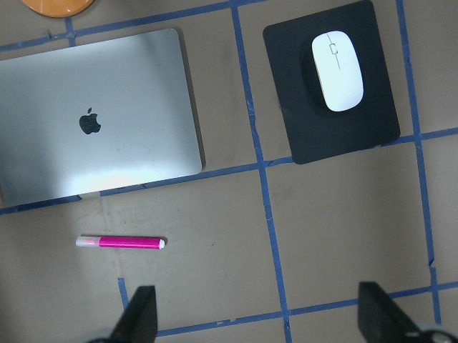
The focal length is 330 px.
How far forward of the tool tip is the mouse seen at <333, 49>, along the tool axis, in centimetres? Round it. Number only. 32
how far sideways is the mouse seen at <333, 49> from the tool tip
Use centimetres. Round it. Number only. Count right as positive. 13
